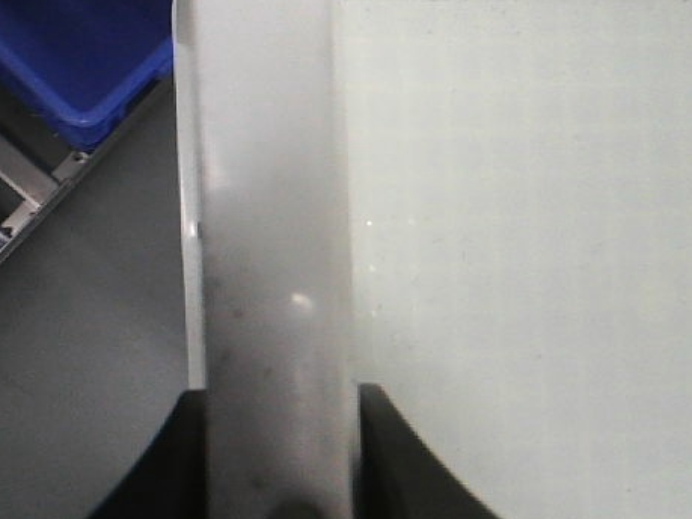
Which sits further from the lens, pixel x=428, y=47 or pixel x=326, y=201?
Pixel x=428, y=47.

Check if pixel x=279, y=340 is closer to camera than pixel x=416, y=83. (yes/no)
Yes.

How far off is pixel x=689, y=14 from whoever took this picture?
About 32.6 cm.

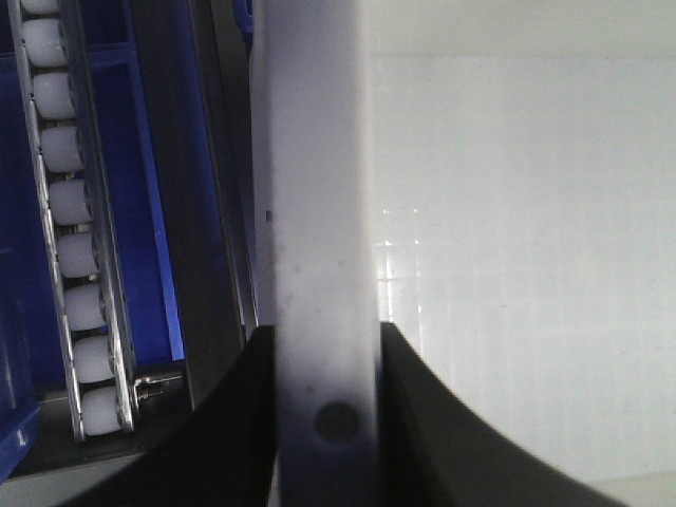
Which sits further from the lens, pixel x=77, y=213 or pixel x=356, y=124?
Pixel x=77, y=213.

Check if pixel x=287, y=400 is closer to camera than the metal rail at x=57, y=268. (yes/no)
Yes.

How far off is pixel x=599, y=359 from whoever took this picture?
About 30.9 cm.

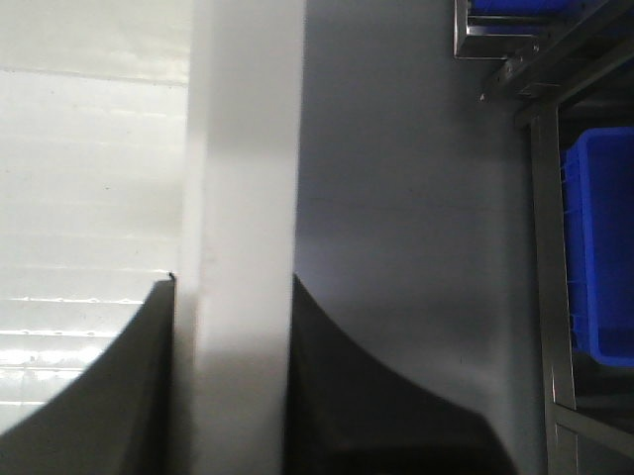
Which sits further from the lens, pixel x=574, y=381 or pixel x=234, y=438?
Pixel x=574, y=381.

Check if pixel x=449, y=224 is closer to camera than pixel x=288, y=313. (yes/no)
No.

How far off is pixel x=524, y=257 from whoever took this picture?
About 103.6 cm.

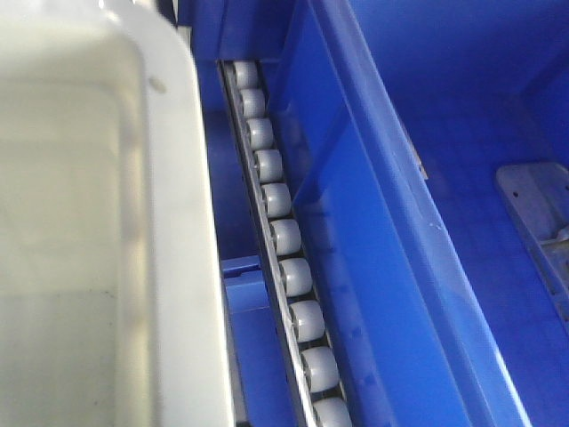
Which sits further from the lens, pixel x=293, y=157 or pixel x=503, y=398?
Pixel x=293, y=157.

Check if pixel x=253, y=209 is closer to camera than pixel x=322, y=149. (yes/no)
No.

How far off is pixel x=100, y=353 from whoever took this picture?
About 29.5 cm.

